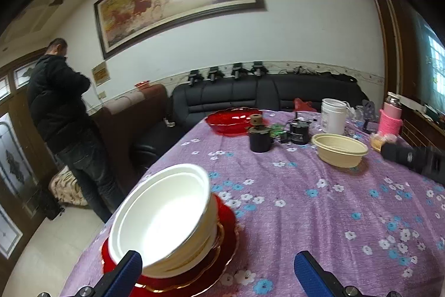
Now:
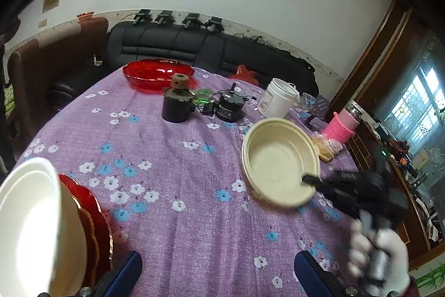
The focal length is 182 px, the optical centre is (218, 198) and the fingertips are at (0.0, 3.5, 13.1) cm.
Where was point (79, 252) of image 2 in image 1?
[211, 229]
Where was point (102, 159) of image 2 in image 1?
[213, 182]
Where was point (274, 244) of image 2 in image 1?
[359, 221]
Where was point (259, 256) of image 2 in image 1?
[349, 231]
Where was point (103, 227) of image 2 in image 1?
[228, 218]
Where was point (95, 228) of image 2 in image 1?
[221, 219]
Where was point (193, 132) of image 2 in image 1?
[278, 156]
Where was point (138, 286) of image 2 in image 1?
[254, 260]
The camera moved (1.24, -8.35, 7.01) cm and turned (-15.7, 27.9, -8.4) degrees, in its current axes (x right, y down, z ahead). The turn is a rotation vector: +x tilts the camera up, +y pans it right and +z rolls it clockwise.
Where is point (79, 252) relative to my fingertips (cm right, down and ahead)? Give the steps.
Match in image 1: (211, 229)
Lens distortion: too large to triangulate
Depth by eye ≈ 11.1 cm
Right of the camera ≈ -11.3 cm
Down from the camera ≈ 4.4 cm
Offset = (right, down, depth) - fingertips = (-11.3, 4.4, 11.1) - (0.0, 3.5, 13.1) = (-11.3, 0.9, -2.0) cm
Would the fingertips close on that exact spot? no
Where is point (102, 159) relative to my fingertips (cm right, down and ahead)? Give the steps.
Match in image 1: (213, 182)
Lens distortion: too large to triangulate
Depth by eye ≈ 23.9 cm
Right of the camera ≈ -18.1 cm
Down from the camera ≈ -6.2 cm
Offset = (right, down, depth) - fingertips = (-18.1, -6.2, 23.9) - (0.0, 3.5, 13.1) = (-18.1, -9.7, 10.8) cm
Would the fingertips close on that exact spot? no
